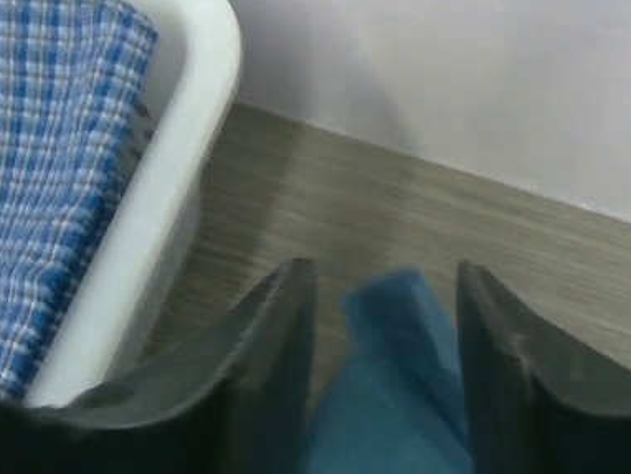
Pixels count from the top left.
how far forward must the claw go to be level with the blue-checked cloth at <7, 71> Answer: roughly 4.6 centimeters
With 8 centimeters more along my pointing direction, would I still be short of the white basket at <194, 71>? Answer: no
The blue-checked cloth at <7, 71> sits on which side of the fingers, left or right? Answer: left
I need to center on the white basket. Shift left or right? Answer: left
